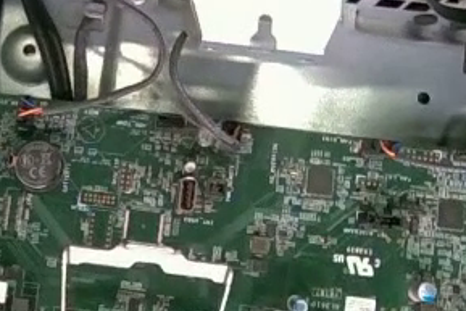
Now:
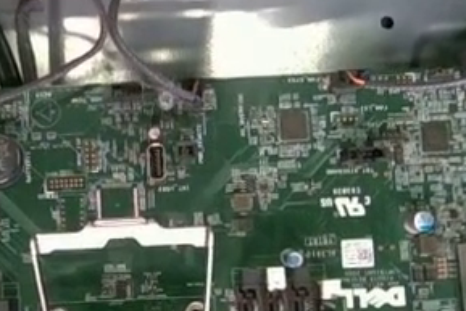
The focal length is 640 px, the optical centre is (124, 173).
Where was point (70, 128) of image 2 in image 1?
[111, 147]
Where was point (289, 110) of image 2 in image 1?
[318, 166]
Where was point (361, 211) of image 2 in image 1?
[370, 272]
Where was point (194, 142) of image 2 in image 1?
[225, 181]
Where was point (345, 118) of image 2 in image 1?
[370, 182]
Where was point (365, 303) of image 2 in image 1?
out of view
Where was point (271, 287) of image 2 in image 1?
out of view
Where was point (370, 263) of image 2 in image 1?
out of view
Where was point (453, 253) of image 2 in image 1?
out of view
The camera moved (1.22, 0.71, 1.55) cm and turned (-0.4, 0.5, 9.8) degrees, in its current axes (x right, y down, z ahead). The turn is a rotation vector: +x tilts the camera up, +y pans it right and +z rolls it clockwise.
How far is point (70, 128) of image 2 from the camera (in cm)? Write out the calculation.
Same point in image 1: (111, 147)
Lens distortion: small
Without the rotation = (111, 147) rotated by (0.4, -0.5, -9.8) degrees = (101, 146)
Parallax in x = 101 - 70 = 31 px
Pixels from centre = 101 - 124 = -23 px
Depth = (focal length · move right - pixels from centre · move ahead) / parallax = (640 · 1.22 - (-23) · 1.55) / 31 = (780.8 - (-35.65)) / 31 = 816.45 / 31 = 26.3 cm
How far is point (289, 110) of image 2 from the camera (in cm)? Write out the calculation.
Same point in image 1: (318, 166)
Lens distortion: small
Without the rotation = (318, 166) rotated by (0.4, -0.5, -9.8) degrees = (308, 129)
Parallax in x = 308 - 289 = 19 px
Pixels from centre = 308 - 124 = 184 px
Depth = (focal length · move right - pixels from centre · move ahead) / parallax = (640 · 1.22 - 184 · 1.55) / 19 = (780.8 - 285.2) / 19 = 495.6 / 19 = 26.1 cm
